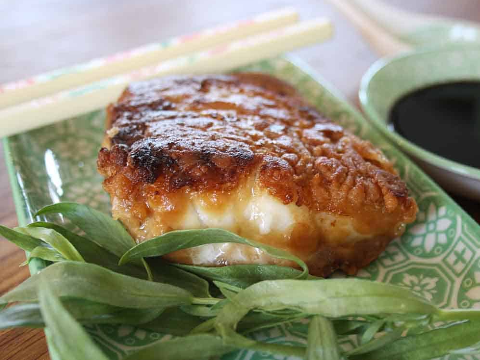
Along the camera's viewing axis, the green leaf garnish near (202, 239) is 0.19 m out.
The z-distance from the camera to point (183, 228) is 0.19 m.
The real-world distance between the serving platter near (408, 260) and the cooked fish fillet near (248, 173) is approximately 0.05 m.
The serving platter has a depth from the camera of 0.21 m.
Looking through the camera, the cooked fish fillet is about 0.20 m away.
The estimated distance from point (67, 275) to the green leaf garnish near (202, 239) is 0.03 m.
